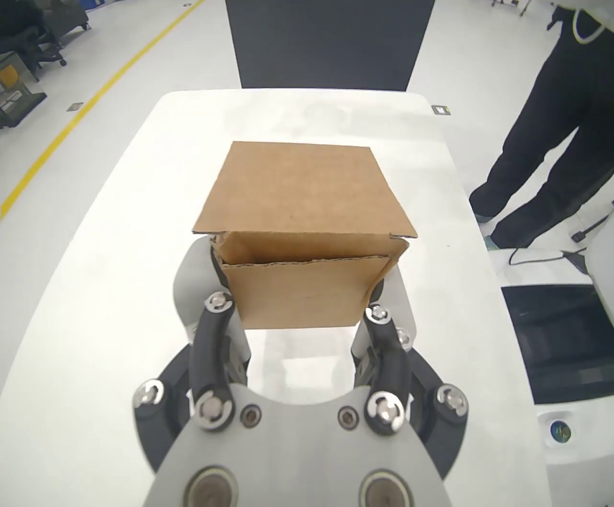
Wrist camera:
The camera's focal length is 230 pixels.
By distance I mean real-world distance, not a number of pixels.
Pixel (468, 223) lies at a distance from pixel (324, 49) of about 94.1cm.
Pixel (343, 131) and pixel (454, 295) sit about 33.8cm from each other.
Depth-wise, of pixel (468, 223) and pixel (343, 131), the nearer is pixel (468, 223).
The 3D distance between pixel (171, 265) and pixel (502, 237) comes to 124.8cm.
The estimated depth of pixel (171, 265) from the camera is 30.4cm.
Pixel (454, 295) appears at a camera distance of 27.3cm.
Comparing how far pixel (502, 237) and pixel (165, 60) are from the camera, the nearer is pixel (502, 237).
